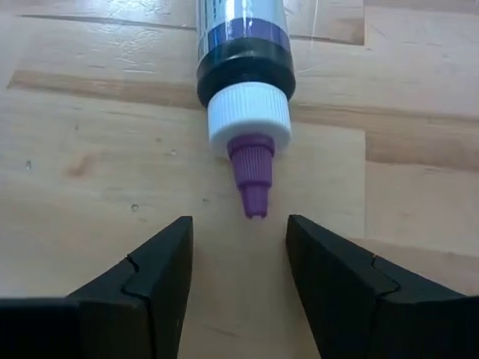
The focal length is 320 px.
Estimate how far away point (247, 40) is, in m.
0.10
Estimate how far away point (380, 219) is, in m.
0.11
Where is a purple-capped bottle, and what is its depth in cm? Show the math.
Position in the image: (245, 85)
Endpoints: (208, 109), (288, 109)
Size in pixels = 288 - 208 = 80 px
Physical size ~ 2.6 cm
Distance = focal length * physical size / size in pixels = 320 * 2.6 / 80 = 10.4 cm
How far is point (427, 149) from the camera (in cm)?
12.0
